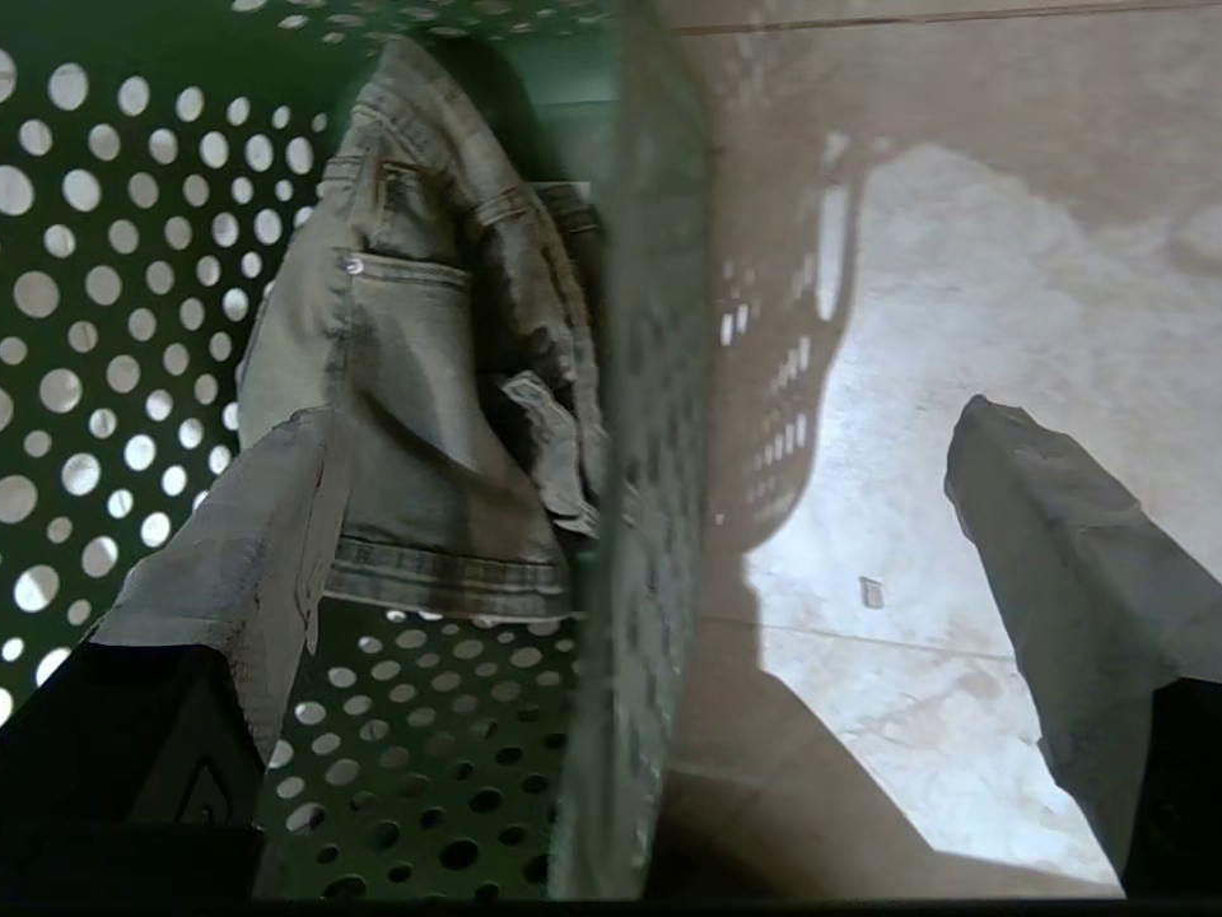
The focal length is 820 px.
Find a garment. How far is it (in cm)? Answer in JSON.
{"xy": [423, 316], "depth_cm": 38.4}
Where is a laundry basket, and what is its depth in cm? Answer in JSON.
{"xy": [45, 157], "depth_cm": 32.9}
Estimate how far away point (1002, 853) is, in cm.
51.1
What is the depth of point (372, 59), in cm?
42.3
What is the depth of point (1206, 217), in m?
0.385
